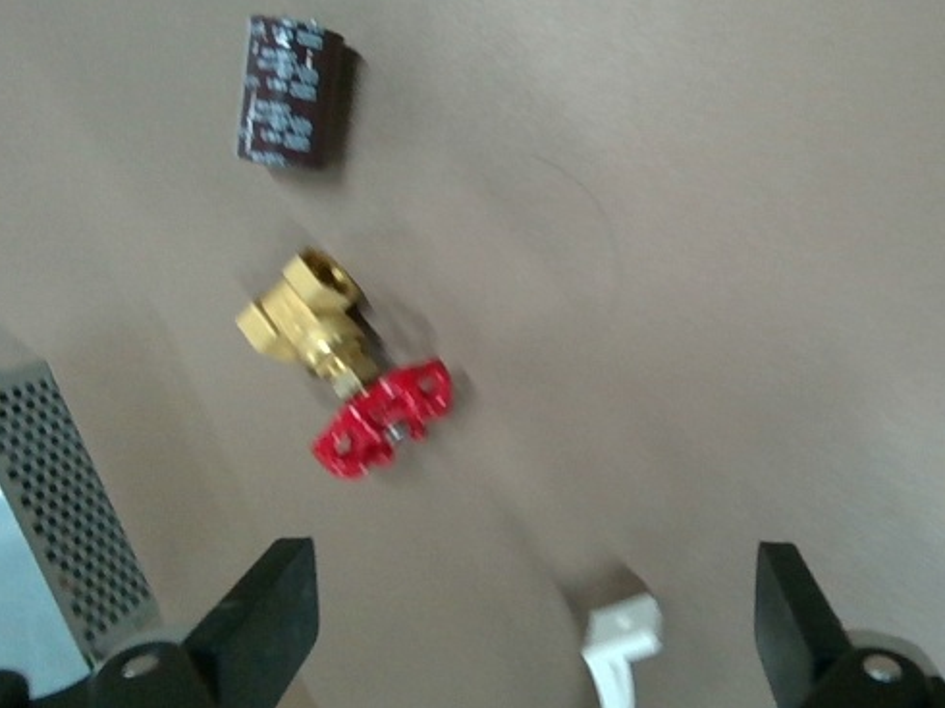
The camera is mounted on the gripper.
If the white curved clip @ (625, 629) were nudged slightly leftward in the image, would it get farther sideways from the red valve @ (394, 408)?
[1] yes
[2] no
2
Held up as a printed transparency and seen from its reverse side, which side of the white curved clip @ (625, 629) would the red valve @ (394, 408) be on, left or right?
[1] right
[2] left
1
